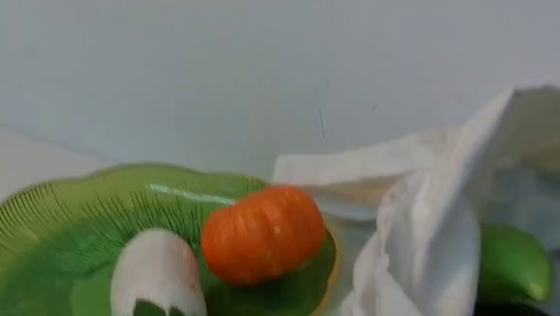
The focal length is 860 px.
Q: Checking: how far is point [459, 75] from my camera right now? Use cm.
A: 52.1 centimetres
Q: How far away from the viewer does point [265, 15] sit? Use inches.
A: 22.1 inches
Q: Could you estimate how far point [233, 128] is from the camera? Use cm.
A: 61.1 centimetres
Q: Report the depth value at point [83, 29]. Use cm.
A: 63.0 centimetres
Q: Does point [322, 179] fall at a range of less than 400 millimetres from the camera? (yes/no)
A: no
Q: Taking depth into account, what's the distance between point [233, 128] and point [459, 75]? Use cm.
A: 16.7 centimetres
